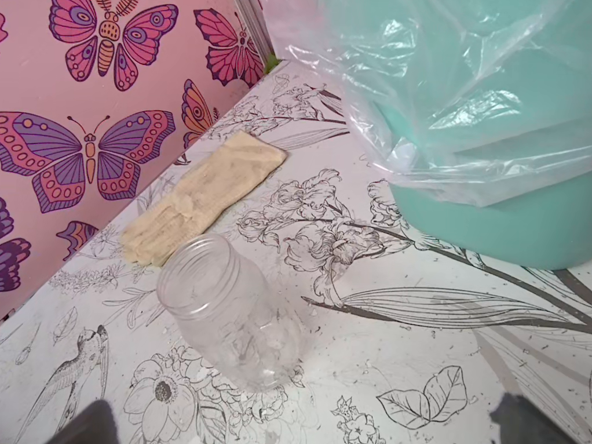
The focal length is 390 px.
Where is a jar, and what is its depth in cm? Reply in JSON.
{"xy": [236, 320], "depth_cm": 28.0}
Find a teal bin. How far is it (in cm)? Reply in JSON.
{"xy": [544, 229], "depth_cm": 27.6}
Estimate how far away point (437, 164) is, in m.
0.25
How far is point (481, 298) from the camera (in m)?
0.32
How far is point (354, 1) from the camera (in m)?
0.20
